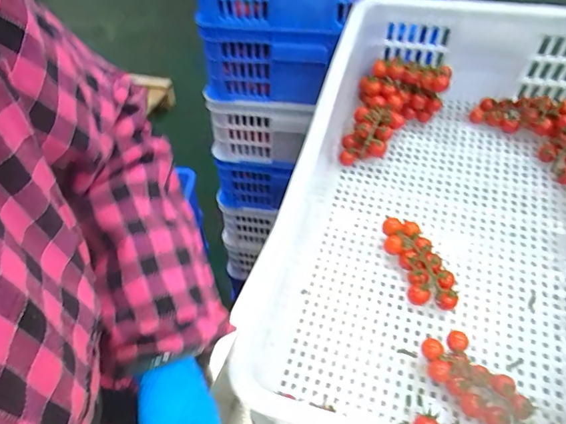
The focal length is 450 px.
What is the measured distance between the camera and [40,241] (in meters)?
0.217

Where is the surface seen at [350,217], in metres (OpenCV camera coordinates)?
(0.094, 0.007, 0.645)

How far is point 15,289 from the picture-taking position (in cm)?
18.0

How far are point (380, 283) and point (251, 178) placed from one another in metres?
0.513

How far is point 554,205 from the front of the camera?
63.2 cm

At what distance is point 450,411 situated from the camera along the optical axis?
49.8 centimetres

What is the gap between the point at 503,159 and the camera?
675 mm

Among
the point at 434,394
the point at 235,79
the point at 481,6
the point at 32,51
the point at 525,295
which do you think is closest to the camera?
the point at 32,51

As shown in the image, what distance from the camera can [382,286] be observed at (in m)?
0.582

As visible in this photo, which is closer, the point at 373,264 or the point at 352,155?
the point at 373,264

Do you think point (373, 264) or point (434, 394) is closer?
point (434, 394)

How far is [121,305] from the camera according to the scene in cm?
31.6

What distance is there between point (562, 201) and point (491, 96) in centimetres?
20.1

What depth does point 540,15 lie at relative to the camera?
62.4 centimetres

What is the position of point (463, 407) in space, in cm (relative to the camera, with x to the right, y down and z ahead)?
(19.0, 20.7, 49.0)

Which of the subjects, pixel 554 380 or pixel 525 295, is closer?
pixel 554 380

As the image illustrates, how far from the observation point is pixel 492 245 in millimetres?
609

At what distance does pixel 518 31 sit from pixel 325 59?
0.285 meters

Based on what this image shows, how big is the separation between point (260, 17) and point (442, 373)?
61.1 cm

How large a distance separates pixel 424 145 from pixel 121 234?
0.522m

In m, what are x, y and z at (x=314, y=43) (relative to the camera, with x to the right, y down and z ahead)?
(0.053, -0.287, 0.767)

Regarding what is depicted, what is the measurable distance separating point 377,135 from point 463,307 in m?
0.257

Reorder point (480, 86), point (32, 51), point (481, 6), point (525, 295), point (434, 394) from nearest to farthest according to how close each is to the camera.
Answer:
1. point (32, 51)
2. point (434, 394)
3. point (525, 295)
4. point (481, 6)
5. point (480, 86)
